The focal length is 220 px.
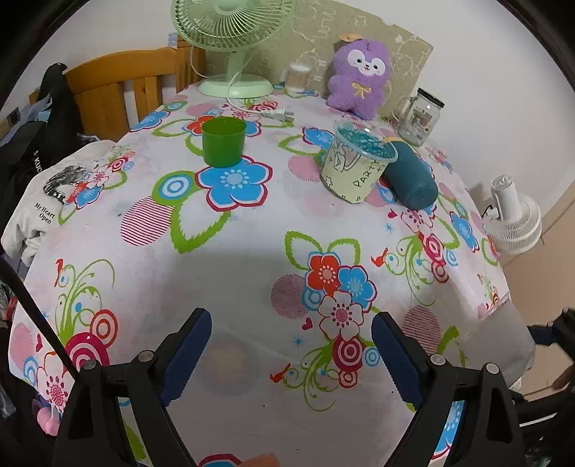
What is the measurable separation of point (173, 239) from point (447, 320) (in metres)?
0.30

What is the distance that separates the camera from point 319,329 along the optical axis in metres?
0.17

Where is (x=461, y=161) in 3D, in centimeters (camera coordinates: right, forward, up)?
(61.1, 56.0, 32.0)

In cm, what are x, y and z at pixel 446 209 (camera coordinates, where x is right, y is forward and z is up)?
(27.6, 31.2, 7.3)

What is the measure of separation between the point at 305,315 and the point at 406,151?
0.892ft

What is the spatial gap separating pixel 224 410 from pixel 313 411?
0.06 metres

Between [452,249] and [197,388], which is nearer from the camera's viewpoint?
[197,388]

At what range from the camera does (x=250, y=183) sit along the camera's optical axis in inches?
9.21

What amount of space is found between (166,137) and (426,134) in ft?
1.77

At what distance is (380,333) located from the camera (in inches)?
4.04

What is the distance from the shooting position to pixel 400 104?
465 millimetres

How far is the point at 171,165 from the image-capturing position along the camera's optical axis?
22.8 centimetres

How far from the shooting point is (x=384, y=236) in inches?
9.22

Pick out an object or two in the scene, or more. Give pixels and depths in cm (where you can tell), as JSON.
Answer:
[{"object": "white fan", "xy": [514, 219]}, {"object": "tablecloth", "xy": [252, 252], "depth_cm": 18.9}, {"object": "glass jar", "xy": [419, 115]}, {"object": "blue lid", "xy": [376, 144], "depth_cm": 23.2}, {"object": "purple plush toy", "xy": [359, 77], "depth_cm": 35.9}, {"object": "green fan", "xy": [234, 40]}]

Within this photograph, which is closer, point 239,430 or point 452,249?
point 239,430

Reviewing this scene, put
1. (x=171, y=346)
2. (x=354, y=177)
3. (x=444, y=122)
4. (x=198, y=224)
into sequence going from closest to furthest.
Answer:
(x=171, y=346) < (x=198, y=224) < (x=354, y=177) < (x=444, y=122)

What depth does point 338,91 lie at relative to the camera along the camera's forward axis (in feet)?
1.30

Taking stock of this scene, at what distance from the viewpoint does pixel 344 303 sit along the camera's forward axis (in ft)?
0.60
